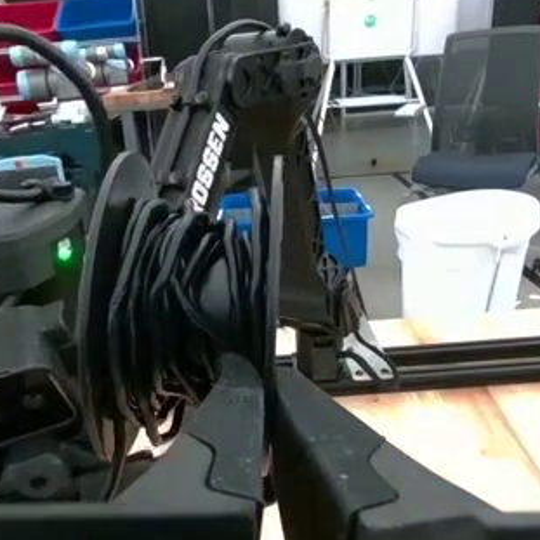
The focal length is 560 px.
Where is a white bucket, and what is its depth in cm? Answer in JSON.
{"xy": [466, 233], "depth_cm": 163.6}
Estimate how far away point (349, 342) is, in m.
0.680
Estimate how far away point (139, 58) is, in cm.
352.8
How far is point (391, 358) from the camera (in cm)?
70.3
